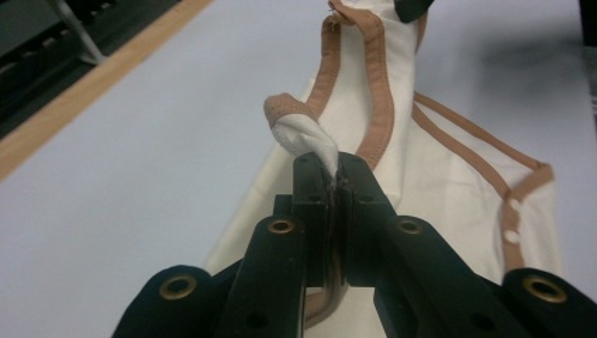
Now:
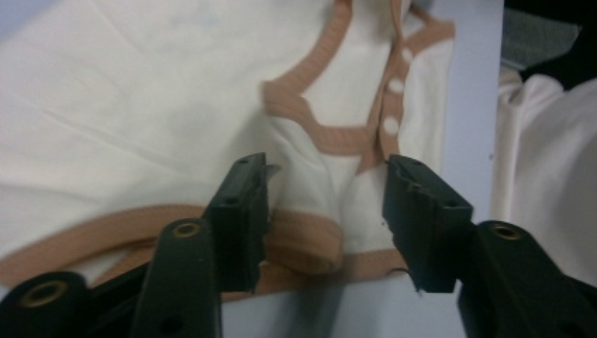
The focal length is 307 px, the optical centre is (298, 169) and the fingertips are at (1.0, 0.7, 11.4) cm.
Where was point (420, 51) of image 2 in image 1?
[524, 197]
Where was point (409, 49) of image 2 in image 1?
[515, 200]
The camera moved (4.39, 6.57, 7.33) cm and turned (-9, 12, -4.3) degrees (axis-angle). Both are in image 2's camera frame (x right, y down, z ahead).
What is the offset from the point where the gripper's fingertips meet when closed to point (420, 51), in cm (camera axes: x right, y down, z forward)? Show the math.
Match in image 1: (524, 197)
Lens distortion: small
With the camera's turn undone = (524, 197) rotated by (9, -12, 4.3) degrees = (436, 161)
Parallax in y = 161 - 51 = 110 px
Pixels from centre = 161 - 169 = -8 px
Depth = (focal length · move down - pixels from centre · move ahead) / parallax = (307 · 6.57 - (-8) · 7.33) / 110 = (2016.99 - (-58.64)) / 110 = 2075.63 / 110 = 18.9 cm
Right of the camera = (x - centre x) · depth / focal length = (420 - 298) · 18.9 / 307 = 7.5 cm
Down from the camera = (y - centre y) · depth / focal length = (51 - 169) · 18.9 / 307 = -7.3 cm
Offset = (right, down, depth) - fingertips = (7.5, -7.3, 18.9) - (1.0, 0.7, 11.4) = (6.5, -8.0, 7.5) cm
If I closed now, would that point be between the fingertips? no
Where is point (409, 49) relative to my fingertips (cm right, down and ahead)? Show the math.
Match in image 1: (515, 200)
Lens distortion: small
With the camera's turn undone = (515, 200) rotated by (9, -12, 4.3) degrees = (428, 163)
Parallax in y = 163 - 49 = 114 px
Pixels from centre = 163 - 169 = -6 px
Depth = (focal length · move down - pixels from centre · move ahead) / parallax = (307 · 6.57 - (-6) · 7.33) / 114 = (2016.99 - (-43.98)) / 114 = 2060.97 / 114 = 18.1 cm
Right of the camera = (x - centre x) · depth / focal length = (409 - 298) · 18.1 / 307 = 6.5 cm
Down from the camera = (y - centre y) · depth / focal length = (49 - 169) · 18.1 / 307 = -7.1 cm
Offset = (right, down, depth) - fingertips = (6.5, -7.1, 18.1) - (1.0, 0.7, 11.4) = (5.5, -7.8, 6.7) cm
If I closed now, would that point be between the fingertips? no
